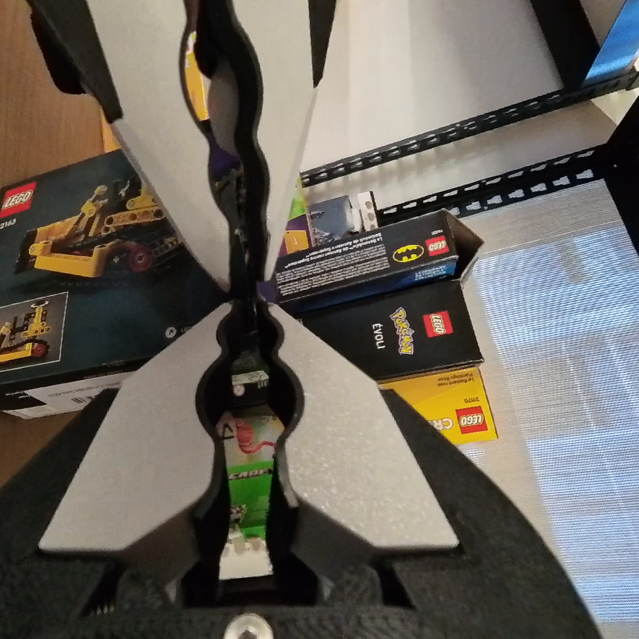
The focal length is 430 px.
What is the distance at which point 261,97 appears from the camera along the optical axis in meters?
0.131

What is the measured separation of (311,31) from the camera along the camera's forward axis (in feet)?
0.441

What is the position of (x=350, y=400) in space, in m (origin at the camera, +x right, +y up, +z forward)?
(0.006, -0.018, 0.094)

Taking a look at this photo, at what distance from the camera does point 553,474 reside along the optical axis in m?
0.612

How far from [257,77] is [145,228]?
0.279 feet

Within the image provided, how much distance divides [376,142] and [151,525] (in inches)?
31.78

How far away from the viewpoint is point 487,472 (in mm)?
625

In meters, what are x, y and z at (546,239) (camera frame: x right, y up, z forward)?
(0.316, 0.111, 0.685)

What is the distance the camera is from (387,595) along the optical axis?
2.38 inches

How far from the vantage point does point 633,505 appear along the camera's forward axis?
58.9 cm

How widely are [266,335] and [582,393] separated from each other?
24.88 inches

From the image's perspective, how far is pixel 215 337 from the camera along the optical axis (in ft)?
0.364

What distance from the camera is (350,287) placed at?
0.380 meters

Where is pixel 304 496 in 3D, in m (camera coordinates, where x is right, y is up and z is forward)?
(-0.003, -0.030, 0.070)

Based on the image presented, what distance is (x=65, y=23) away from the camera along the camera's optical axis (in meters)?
0.099
